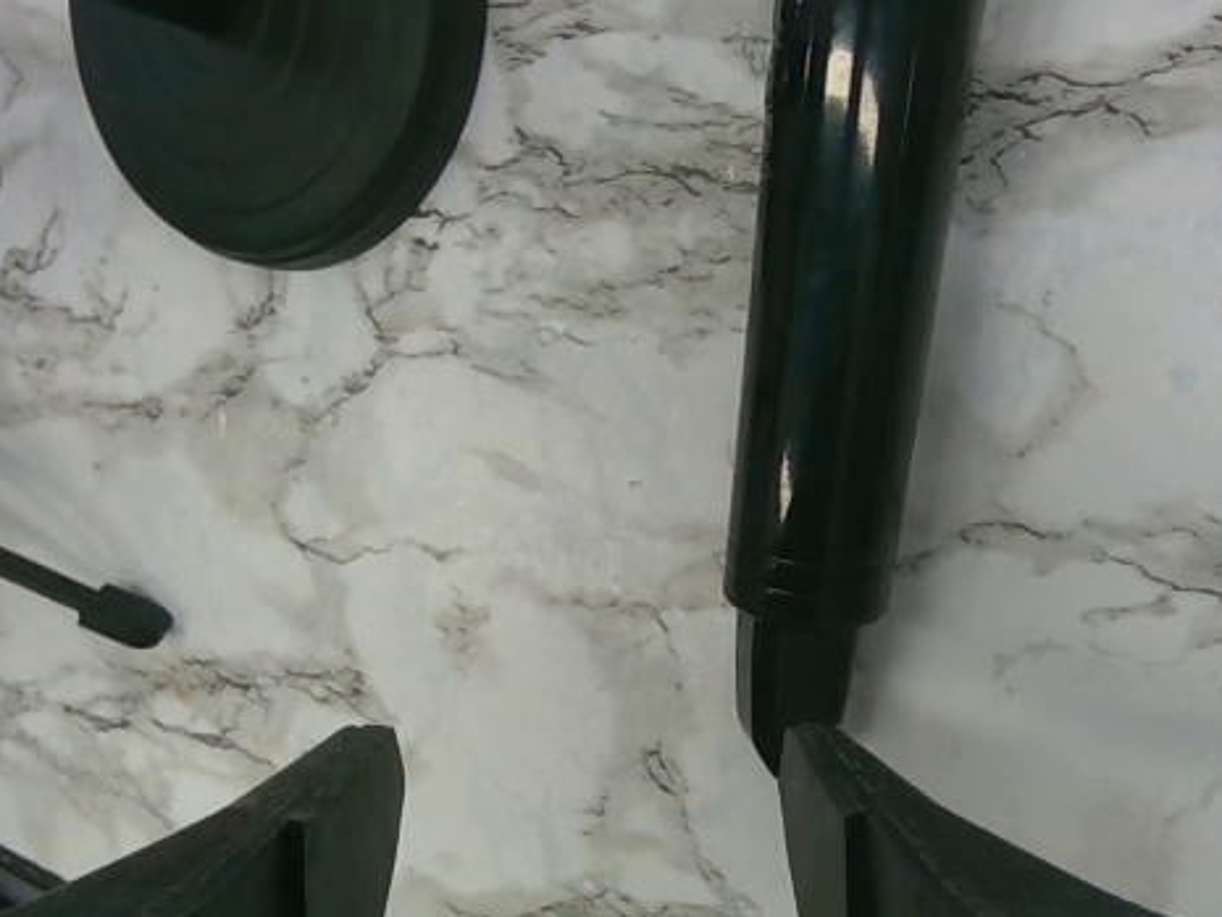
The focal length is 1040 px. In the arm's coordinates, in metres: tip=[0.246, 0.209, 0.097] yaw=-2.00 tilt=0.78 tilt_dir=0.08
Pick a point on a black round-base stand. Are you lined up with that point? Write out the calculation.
Black round-base stand: at (285, 114)
Where the gripper would land if lowered vertically: (734, 653)
Gap right in the image ≈ -0.106 m
Gap up in the image ≈ 0.111 m
Image right, in the arm's axes = (cos(yaw), sin(yaw)) = (cos(-2.00), sin(-2.00)) = (-0.416, -0.909)
Image up, in the arm's axes = (-sin(yaw), cos(yaw)) = (0.909, -0.416)
Move = gap right * image right + gap up * image up = -0.106 * (-0.416, -0.909) + 0.111 * (0.909, -0.416) = (0.145, 0.050) m
New position = tip + move = (0.246, 0.209) + (0.145, 0.050) = (0.391, 0.259) m
Length of the move = sqrt(0.145^2 + 0.050^2) = 0.153 m
Lined up (within 0.02 m)? 0.153 >= 0.02, so no
